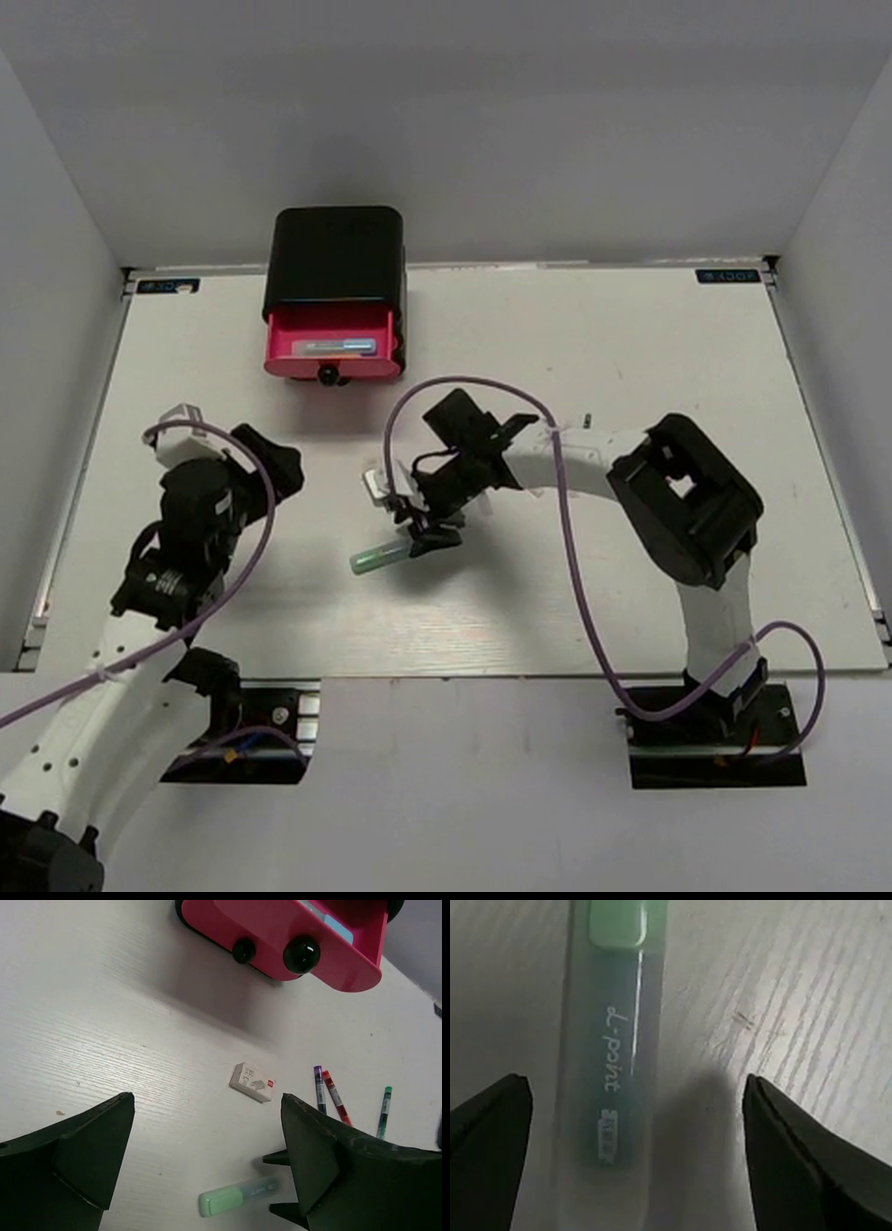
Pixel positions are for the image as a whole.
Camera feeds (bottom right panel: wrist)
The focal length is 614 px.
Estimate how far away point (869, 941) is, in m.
0.17
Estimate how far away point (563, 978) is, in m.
0.16
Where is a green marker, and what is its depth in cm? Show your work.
Pixel: (619, 1030)
Edges: (561, 1008), (658, 1014)
Size in the image = √((658 - 561)² + (1014 - 1008)²) = 97 px
Actual size ≈ 2.5 cm
Distance from the camera = focal length · actual size / size in the image = 614 · 2.5 / 97 = 15.8 cm
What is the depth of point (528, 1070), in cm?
16.3
